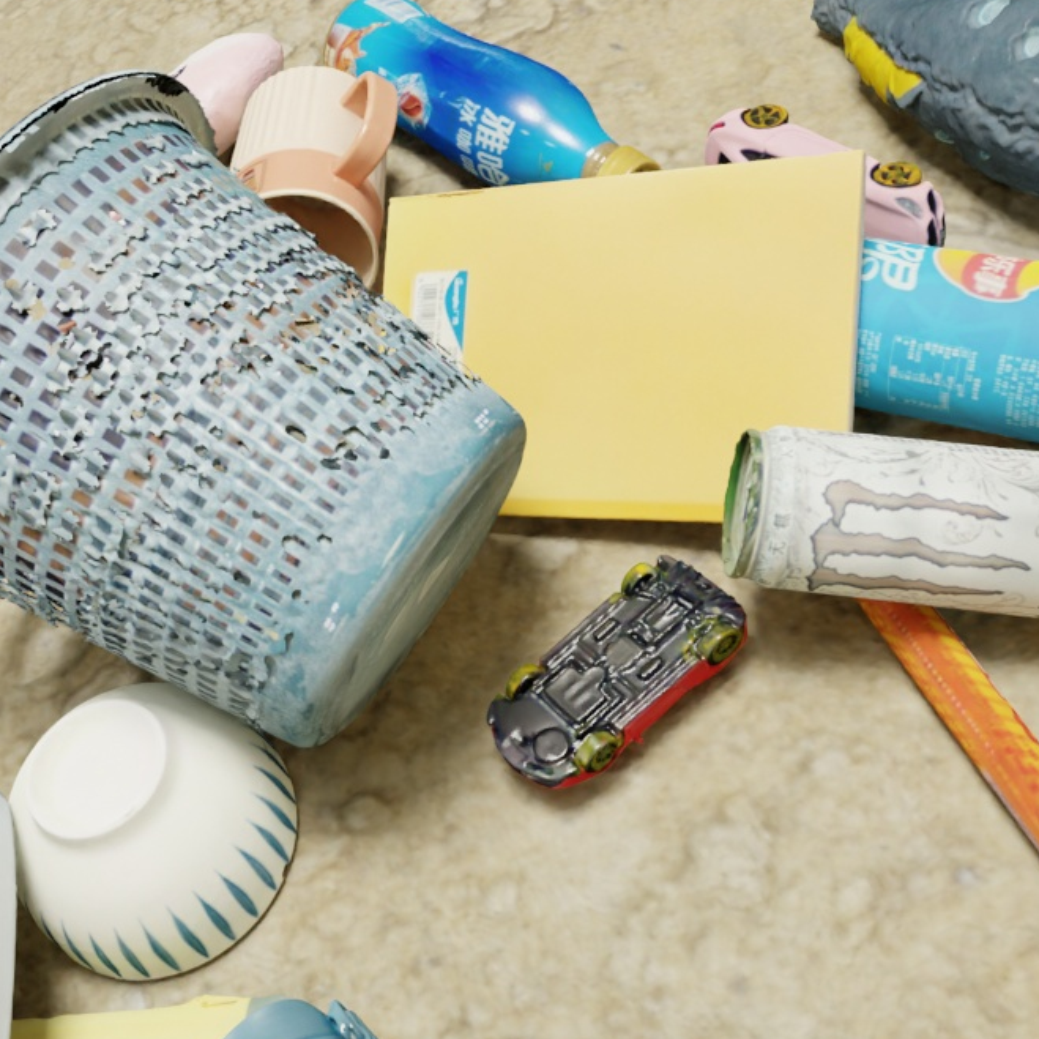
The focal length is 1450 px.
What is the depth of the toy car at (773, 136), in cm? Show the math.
Endpoints: (712, 123), (945, 223)
Actual size: about 11.3 cm
Size in pixels = sqrt((945 - 712)^2 + (223 - 123)^2) = 254 px
Depth = focal length * actual size / size in pixels = 1450 * 11.3 / 254 = 64.5 cm
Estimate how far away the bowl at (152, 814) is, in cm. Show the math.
Endpoints: (152, 684), (152, 980)
Actual size: about 11.5 cm
Size in pixels = 980 - 684 = 296 px
Depth = focal length * actual size / size in pixels = 1450 * 11.5 / 296 = 56.3 cm
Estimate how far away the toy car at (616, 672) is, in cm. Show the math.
Endpoints: (513, 769), (717, 585)
Actual size: about 10.4 cm
Size in pixels = sqrt((717 - 513)^2 + (769 - 585)^2) = 275 px
Depth = focal length * actual size / size in pixels = 1450 * 10.4 / 275 = 54.8 cm
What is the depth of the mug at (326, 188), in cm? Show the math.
Endpoints: (374, 73), (374, 291)
Actual size: about 10.9 cm
Size in pixels = 291 - 73 = 218 px
Depth = focal length * actual size / size in pixels = 1450 * 10.9 / 218 = 72.5 cm
